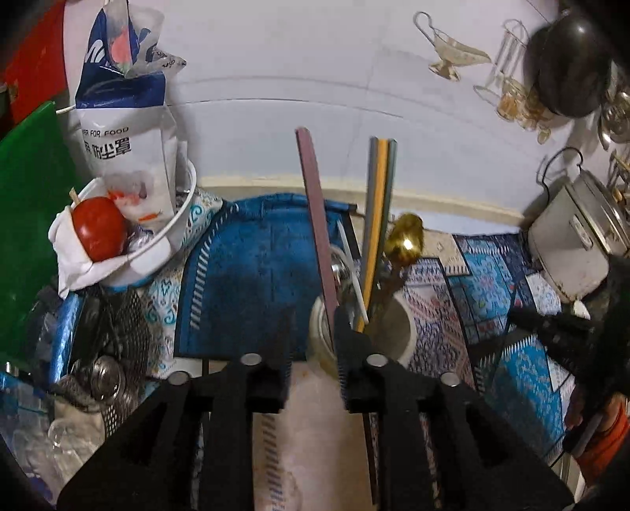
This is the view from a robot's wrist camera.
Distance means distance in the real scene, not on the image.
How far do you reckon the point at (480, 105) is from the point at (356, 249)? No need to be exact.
307 millimetres.
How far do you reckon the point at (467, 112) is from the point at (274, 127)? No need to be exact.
287 millimetres.
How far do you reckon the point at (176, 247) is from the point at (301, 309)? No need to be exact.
162 millimetres.
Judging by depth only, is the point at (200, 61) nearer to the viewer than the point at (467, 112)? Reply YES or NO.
YES.
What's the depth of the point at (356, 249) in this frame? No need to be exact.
353 millimetres.
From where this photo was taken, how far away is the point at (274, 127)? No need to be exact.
283 millimetres.
